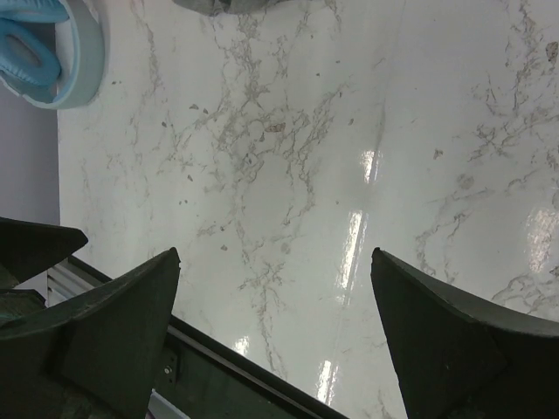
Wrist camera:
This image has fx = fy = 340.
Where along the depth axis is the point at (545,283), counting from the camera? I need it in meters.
0.265 m
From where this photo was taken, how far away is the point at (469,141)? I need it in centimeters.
27.8 cm
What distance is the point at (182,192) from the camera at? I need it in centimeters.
46.9 cm
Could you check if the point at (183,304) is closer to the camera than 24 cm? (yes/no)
no
